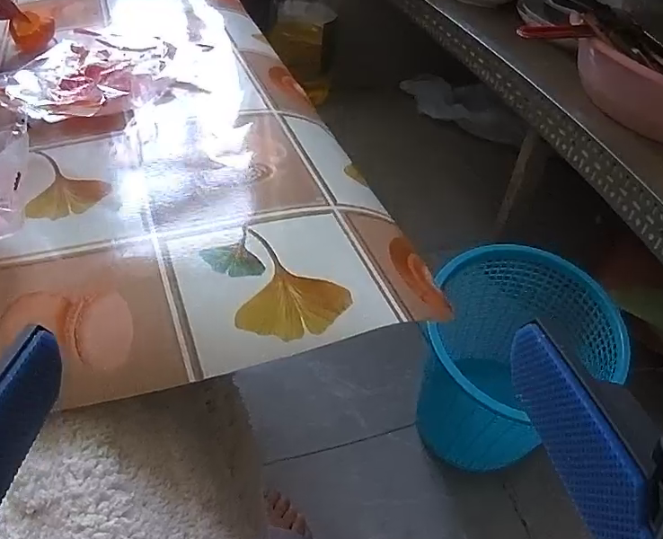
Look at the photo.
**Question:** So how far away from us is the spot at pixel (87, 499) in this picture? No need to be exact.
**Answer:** Approximately 18 centimeters.

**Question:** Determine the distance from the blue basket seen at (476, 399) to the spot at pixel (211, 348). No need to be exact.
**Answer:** Approximately 37 centimeters.

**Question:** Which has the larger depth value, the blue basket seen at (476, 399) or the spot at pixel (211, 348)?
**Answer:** The blue basket seen at (476, 399).

